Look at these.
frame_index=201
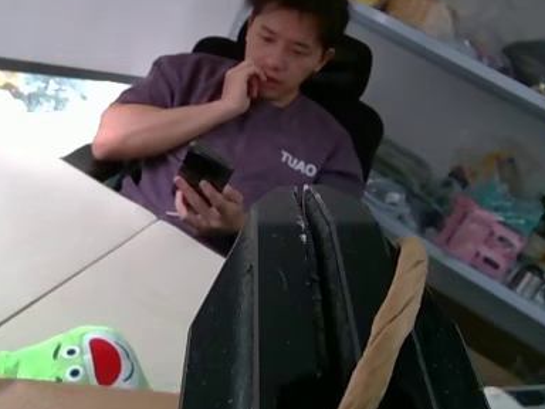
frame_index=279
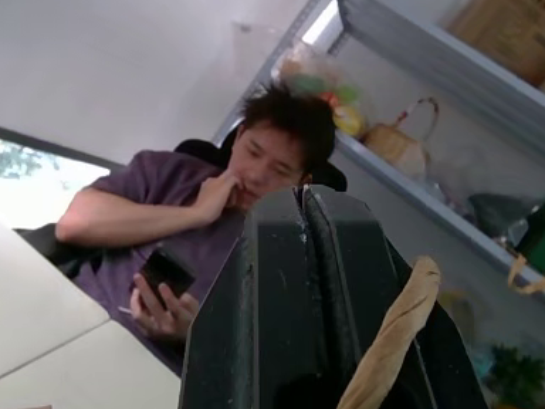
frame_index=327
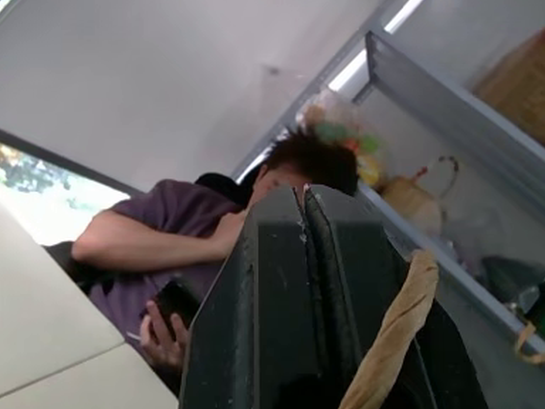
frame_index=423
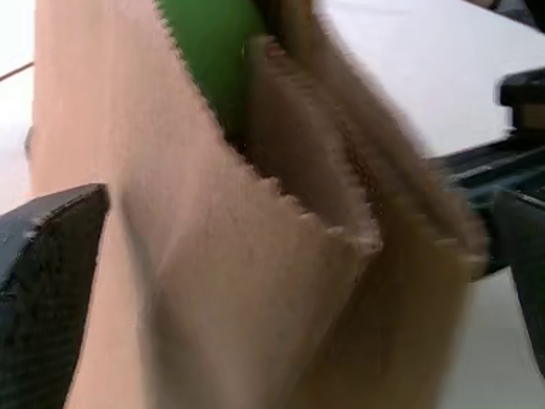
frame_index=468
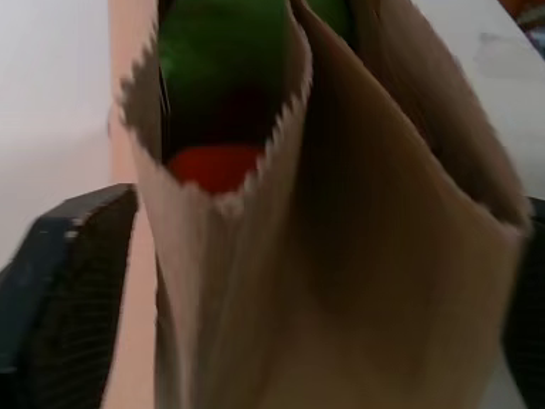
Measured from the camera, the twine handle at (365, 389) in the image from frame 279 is 2.2 inches away.
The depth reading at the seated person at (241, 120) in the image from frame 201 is 44.1 inches.
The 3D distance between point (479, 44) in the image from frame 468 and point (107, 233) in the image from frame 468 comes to 14.8 inches.
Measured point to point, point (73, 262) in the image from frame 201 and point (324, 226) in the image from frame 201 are 18.8 inches apart.
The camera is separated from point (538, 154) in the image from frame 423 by 5.4 inches.
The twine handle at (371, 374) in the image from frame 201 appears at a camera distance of 2.3 inches.
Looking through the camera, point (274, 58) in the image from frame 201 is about 41.5 inches away.
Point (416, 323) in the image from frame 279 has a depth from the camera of 2.5 inches.
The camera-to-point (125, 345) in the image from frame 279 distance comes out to 25.4 inches.
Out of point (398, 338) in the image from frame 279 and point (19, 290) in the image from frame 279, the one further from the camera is point (19, 290) in the image from frame 279.
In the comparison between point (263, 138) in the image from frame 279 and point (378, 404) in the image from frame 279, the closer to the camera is point (378, 404) in the image from frame 279.
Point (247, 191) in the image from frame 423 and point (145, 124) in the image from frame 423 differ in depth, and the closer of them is point (247, 191) in the image from frame 423.
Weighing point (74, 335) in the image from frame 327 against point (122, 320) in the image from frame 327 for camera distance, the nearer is point (74, 335) in the image from frame 327.
